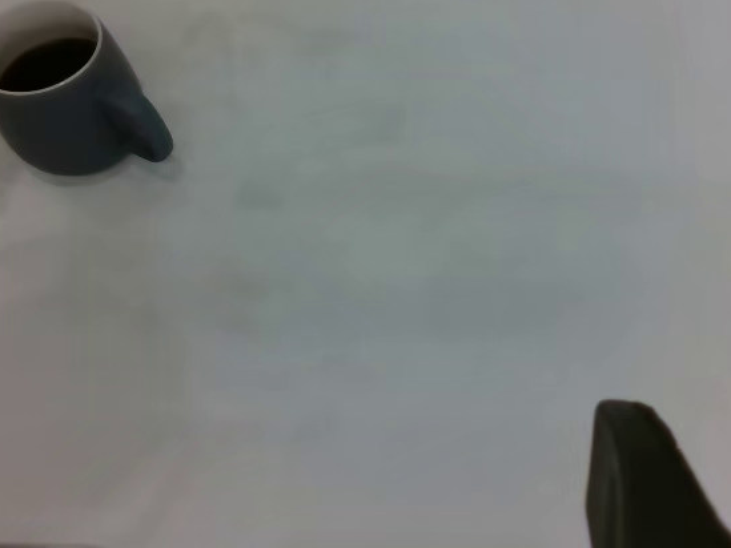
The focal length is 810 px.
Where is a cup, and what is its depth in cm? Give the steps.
Location: (53, 96)
Edge pixels: (2, 134), (127, 60)
Size in the image = sqrt((127 - 2)**2 + (134 - 60)**2) = 145 px
Actual size ~ 9.6 cm
Distance = focal length * actual size / size in the image = 810 * 9.6 / 145 = 53.6 cm
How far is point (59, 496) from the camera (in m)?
0.46
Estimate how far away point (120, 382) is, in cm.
49.4
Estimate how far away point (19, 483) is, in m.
0.46
